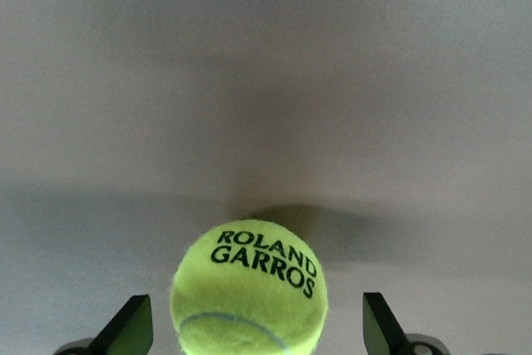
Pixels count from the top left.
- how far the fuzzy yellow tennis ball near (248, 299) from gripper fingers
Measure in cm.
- roughly 4.0 centimeters
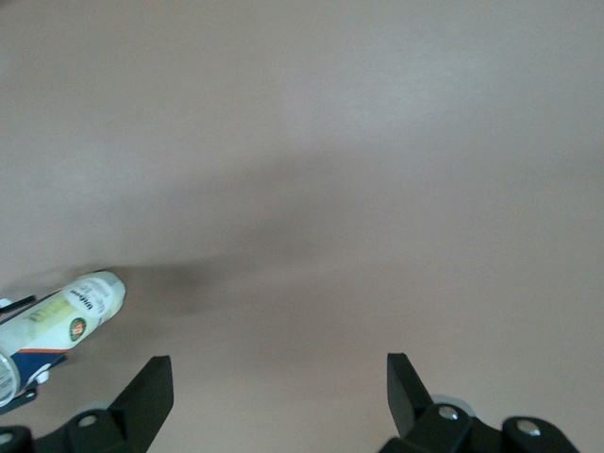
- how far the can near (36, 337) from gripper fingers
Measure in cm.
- roughly 36.1 centimeters
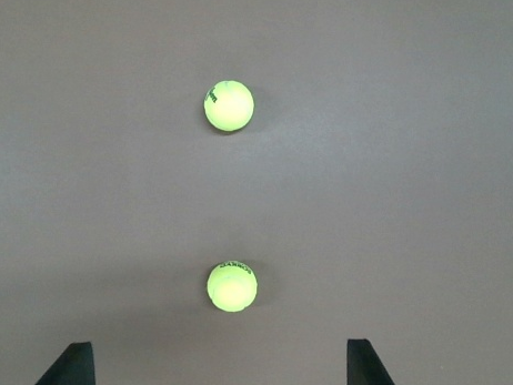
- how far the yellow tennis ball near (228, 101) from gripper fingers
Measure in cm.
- roughly 43.4 centimeters
